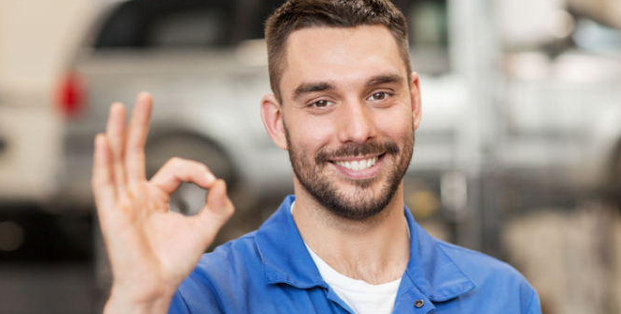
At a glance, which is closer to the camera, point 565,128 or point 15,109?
point 565,128

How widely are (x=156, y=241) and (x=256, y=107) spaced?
9.04ft

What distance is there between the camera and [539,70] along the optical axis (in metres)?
3.60

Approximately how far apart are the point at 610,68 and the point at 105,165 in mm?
3130

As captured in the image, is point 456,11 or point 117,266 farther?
point 456,11

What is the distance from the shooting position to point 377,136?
3.56 feet

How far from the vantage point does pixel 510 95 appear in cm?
346

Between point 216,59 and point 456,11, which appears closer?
point 456,11

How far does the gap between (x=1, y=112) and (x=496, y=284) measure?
6.24m

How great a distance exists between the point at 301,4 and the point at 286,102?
0.14m

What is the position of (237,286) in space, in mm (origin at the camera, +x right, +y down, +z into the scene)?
(-96, 171, 1075)

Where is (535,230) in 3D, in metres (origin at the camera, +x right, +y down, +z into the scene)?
(1.03, 0.34, 3.69)

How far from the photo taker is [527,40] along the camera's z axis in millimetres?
3492

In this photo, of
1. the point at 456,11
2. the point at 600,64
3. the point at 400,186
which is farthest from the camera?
the point at 600,64

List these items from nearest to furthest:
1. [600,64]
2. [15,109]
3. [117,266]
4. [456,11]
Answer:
[117,266], [456,11], [600,64], [15,109]

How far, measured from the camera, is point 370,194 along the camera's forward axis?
1100 millimetres

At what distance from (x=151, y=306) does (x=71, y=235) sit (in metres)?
2.77

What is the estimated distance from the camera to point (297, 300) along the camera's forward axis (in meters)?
1.08

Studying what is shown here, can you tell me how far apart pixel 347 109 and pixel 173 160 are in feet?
0.78

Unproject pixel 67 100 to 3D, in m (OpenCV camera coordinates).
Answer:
(-1.11, -0.26, 3.70)

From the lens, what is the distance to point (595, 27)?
3672mm

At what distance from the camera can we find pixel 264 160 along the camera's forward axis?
3664mm

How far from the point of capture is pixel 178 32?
3.77 meters
